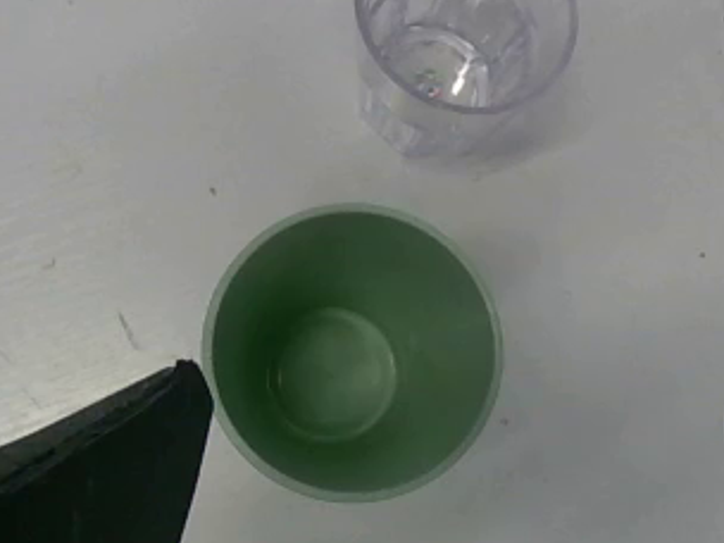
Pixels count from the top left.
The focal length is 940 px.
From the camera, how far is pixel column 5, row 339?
0.39 m
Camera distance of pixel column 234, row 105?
0.42 m
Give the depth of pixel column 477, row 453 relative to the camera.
0.40 m
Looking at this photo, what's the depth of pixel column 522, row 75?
0.40 m
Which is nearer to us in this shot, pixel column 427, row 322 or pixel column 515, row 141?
Pixel column 427, row 322
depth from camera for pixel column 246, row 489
0.39 m
